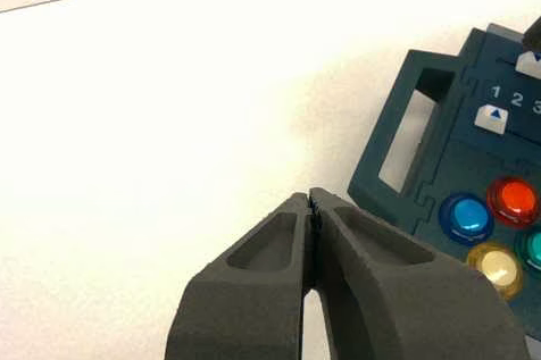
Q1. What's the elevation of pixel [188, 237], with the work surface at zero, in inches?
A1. 0.0 inches

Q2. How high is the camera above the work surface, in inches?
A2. 15.1 inches

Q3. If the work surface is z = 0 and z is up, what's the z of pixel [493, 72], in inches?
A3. 3.4 inches

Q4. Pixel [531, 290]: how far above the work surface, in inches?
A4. 3.4 inches

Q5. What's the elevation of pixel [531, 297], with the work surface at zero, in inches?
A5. 3.4 inches

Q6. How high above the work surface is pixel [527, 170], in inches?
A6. 3.4 inches

